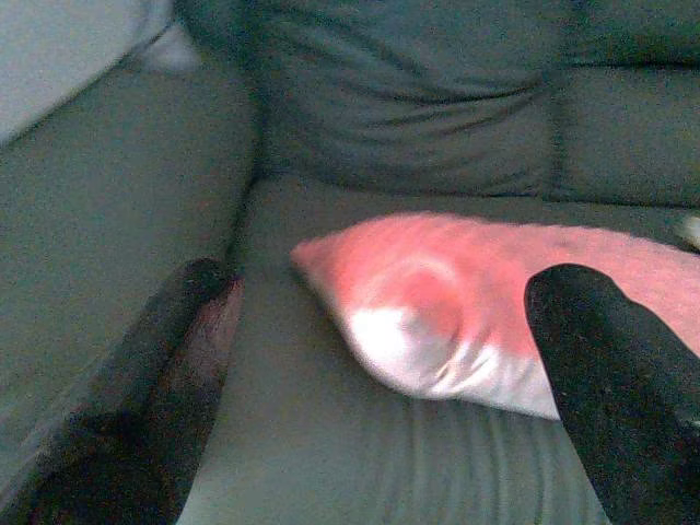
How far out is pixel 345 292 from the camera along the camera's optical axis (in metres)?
0.280

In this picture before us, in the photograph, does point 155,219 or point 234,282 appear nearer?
point 234,282

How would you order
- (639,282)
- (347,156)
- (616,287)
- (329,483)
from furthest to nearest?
(347,156), (639,282), (329,483), (616,287)

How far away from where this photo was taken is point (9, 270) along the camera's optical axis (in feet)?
0.764

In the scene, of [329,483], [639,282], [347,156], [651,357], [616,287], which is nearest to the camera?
[651,357]

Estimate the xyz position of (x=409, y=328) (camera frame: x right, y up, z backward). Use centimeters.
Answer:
(3.1, -3.9, -25.7)

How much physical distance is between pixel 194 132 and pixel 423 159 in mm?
354

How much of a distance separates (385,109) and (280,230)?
0.259 metres

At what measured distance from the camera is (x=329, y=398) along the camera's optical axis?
0.323m

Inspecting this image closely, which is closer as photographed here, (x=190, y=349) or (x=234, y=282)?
(x=190, y=349)

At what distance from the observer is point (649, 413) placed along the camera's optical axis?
0.061m

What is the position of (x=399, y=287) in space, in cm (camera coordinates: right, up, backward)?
(2.7, -1.5, -27.2)

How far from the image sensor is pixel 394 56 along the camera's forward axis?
63.6cm

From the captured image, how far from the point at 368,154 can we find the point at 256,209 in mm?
197

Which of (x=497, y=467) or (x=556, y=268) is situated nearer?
(x=556, y=268)

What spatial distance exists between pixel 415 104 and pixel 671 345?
64.3 centimetres

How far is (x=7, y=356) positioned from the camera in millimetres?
211

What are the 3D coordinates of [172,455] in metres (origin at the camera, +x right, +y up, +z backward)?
(-0.028, -0.030, -0.067)

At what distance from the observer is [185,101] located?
0.484m

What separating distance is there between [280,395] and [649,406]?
0.284 meters

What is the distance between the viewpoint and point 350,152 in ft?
2.166

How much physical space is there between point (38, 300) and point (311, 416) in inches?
7.12

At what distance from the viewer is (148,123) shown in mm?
401
